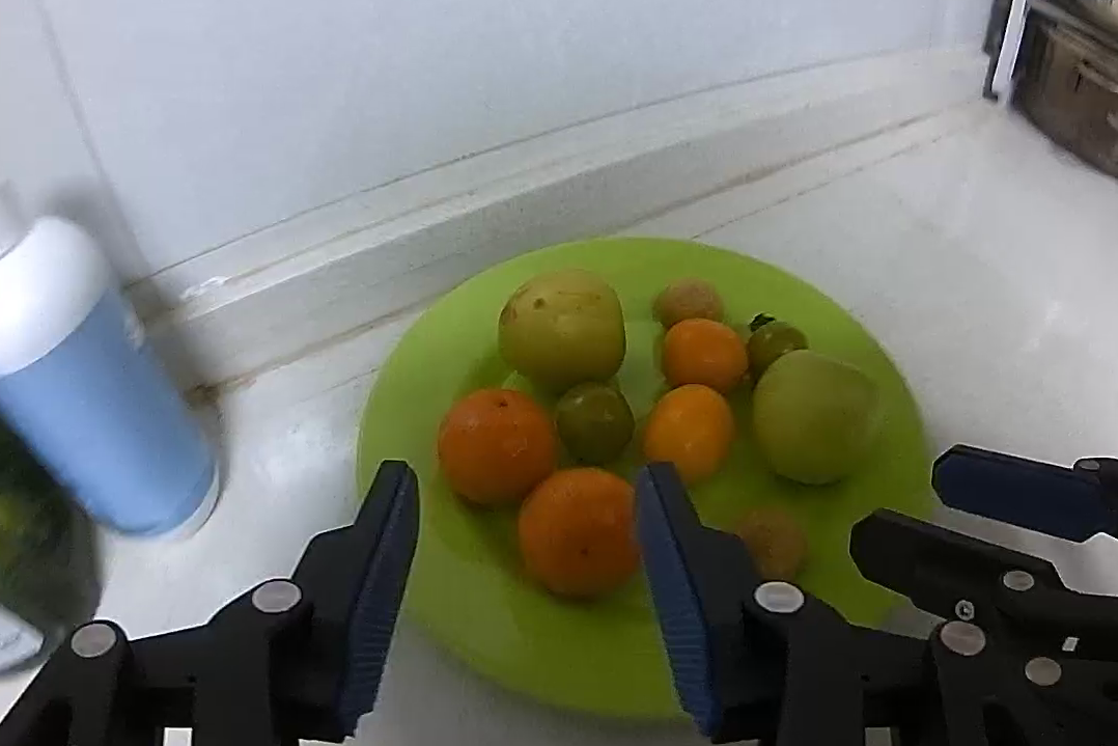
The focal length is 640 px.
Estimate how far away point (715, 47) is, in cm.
33.1
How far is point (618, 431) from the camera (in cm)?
22.7
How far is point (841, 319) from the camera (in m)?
0.265
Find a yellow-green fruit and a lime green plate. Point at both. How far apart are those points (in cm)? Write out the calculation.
Yellow-green fruit: pixel (560, 325), depth ≈ 23.5 cm
Lime green plate: pixel (588, 657), depth ≈ 17.3 cm
Offset in the image plane ≈ 10.0 cm
Depth offset = 23.5 - 17.3 = 6.2 cm
Distance = sqrt(offset in the image plane^2 + depth offset^2) = sqrt(10.0^2 + 6.2^2) = 11.8 cm
